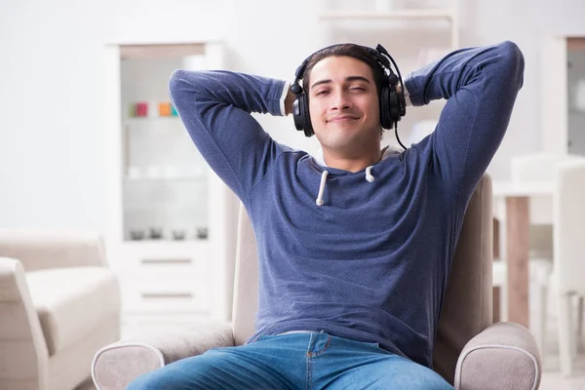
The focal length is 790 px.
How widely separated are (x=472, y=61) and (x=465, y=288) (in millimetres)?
522

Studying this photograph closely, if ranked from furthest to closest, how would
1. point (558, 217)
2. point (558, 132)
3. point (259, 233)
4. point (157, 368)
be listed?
point (558, 132)
point (558, 217)
point (259, 233)
point (157, 368)

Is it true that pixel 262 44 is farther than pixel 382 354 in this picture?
Yes

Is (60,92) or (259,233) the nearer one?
(259,233)

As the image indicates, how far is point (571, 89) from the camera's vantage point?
15.7 feet

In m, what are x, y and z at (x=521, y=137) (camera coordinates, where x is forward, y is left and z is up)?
(4.89, -1.41, 0.35)

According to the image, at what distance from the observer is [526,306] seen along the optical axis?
3.32m

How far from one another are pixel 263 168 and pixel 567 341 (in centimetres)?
186

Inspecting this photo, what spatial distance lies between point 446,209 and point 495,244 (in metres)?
2.37

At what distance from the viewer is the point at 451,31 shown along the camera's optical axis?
4.72 meters

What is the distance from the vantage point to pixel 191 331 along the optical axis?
1772mm

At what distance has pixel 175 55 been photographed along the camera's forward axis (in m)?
4.70

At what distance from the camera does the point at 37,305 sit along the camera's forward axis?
2.58 meters

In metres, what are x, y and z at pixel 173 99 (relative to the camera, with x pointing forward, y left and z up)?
(2.02, 0.30, 0.24)

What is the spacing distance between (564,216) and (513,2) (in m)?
2.19

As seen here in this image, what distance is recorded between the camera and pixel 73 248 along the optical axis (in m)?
3.31

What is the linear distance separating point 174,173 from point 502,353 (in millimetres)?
3589

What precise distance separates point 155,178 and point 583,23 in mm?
2796

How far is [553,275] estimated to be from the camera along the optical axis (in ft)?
10.9

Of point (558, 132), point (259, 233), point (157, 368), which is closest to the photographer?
point (157, 368)

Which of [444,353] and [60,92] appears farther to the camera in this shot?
[60,92]

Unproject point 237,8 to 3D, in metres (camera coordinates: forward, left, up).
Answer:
(4.99, 0.35, 1.17)

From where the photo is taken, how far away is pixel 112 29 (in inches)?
199
